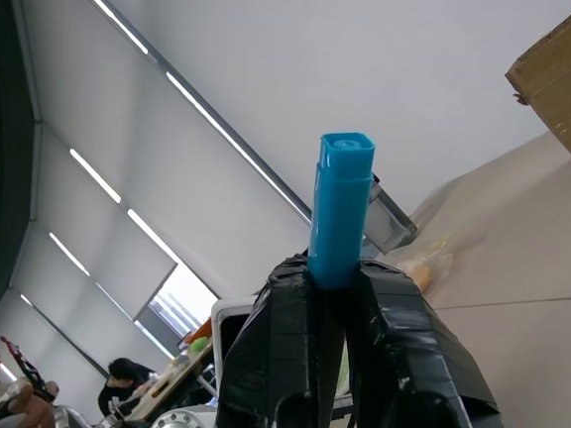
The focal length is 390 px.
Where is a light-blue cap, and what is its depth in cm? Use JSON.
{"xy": [340, 204], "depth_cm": 7.6}
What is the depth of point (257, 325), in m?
0.07
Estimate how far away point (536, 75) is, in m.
0.38
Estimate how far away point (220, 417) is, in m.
0.06
